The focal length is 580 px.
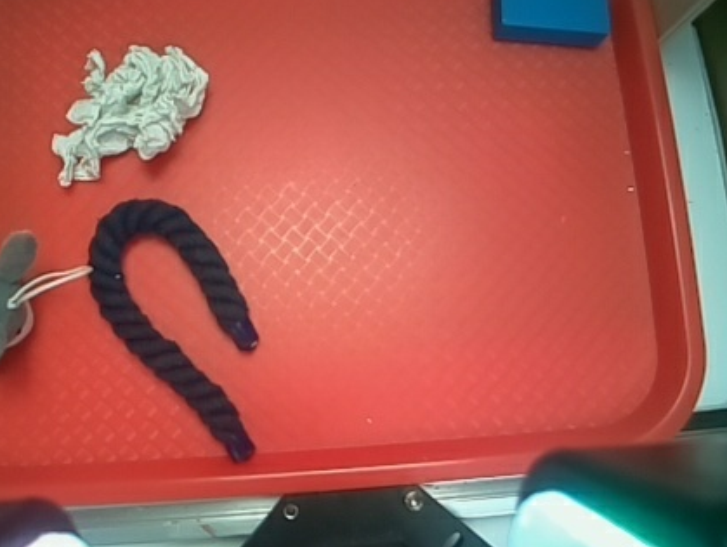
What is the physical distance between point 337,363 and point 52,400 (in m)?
0.147

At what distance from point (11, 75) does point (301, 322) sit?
0.209 metres

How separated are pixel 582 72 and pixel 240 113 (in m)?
0.190

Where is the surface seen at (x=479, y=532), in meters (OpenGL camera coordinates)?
(0.060, -0.130, -0.282)

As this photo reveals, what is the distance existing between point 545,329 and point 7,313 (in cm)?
26.9

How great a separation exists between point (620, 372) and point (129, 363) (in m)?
0.255

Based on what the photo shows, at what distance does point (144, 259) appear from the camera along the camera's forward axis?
28.9 cm

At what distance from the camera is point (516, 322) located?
30.4cm

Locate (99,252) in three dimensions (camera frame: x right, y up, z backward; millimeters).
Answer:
(-134, 12, -282)

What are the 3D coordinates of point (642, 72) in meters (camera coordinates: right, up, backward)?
(0.153, 0.110, -0.327)

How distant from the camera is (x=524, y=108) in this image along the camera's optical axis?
12.83 inches

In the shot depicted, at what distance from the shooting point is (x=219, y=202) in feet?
0.981

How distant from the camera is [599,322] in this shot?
0.309 metres

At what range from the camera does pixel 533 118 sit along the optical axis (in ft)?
1.068

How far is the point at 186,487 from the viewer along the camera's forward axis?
0.264m

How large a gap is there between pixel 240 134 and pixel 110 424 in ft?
0.542

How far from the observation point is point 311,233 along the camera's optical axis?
30.1 centimetres

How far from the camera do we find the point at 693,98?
34.6 cm
